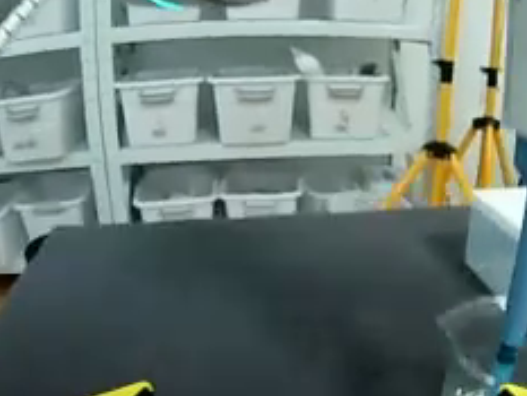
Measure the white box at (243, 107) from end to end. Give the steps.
True size ≈ 25.2 cm
Endpoints: (216, 107), (292, 107)
Size in the image = 292 - 216 = 76 px
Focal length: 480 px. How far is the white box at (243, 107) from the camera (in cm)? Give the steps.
Distance from the camera = focal length × true size / size in the image = 480 × 25.2 / 76 = 159.2 cm
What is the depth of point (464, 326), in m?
0.20
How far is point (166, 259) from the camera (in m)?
0.41
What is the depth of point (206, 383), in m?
0.27
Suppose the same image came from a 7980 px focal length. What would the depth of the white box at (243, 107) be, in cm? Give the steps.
Distance from the camera = focal length × true size / size in the image = 7980 × 25.2 / 76 = 2646.0 cm
